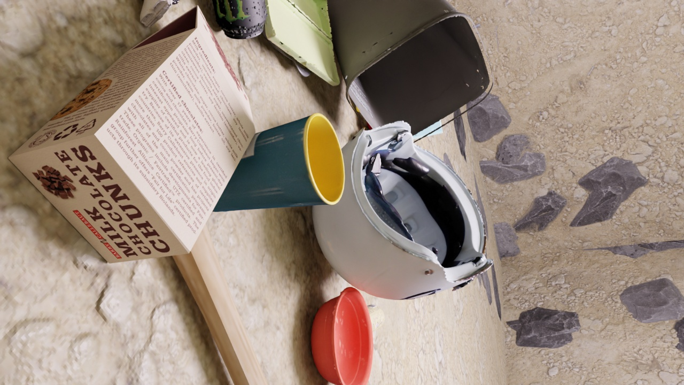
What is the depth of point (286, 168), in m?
0.395
